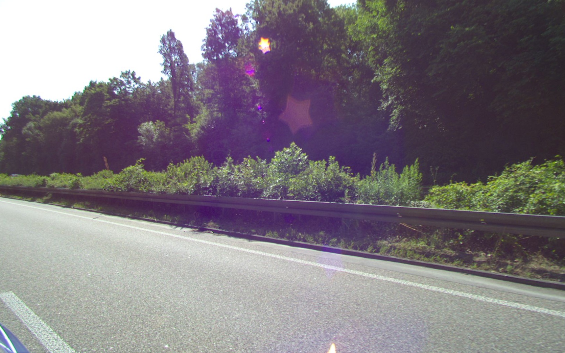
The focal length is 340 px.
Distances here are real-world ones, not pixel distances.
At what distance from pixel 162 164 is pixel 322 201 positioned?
129 ft

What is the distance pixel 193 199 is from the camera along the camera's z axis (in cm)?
1021

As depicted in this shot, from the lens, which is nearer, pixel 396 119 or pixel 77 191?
pixel 77 191

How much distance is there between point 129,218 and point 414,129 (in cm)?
1907

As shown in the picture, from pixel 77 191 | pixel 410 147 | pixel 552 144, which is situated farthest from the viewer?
pixel 410 147

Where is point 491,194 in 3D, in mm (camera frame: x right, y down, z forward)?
(3921, 333, 6434)

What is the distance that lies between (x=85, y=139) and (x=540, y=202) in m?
59.2

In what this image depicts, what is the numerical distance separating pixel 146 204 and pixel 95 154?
45818 millimetres

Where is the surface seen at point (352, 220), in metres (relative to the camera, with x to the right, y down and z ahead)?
(1.44, 0.89, 6.99)

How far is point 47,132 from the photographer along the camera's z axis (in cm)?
6419

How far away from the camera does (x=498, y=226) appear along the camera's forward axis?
5240mm

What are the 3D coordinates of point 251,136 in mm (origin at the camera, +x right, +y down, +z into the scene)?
(-2941, -3664, 31575)

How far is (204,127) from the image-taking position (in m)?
37.1

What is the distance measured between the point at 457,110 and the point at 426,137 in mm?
2520

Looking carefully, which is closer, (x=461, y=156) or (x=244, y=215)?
(x=244, y=215)

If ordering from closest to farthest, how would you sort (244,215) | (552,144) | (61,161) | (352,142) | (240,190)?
1. (240,190)
2. (244,215)
3. (552,144)
4. (352,142)
5. (61,161)

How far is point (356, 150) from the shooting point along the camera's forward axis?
25627 millimetres

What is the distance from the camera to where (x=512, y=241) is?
5.98 metres

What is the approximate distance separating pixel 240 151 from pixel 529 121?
76.4ft

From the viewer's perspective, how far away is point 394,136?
79.7 feet

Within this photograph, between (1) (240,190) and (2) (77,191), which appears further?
(2) (77,191)

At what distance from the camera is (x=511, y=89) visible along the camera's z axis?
2010 centimetres

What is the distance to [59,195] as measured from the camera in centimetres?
1997
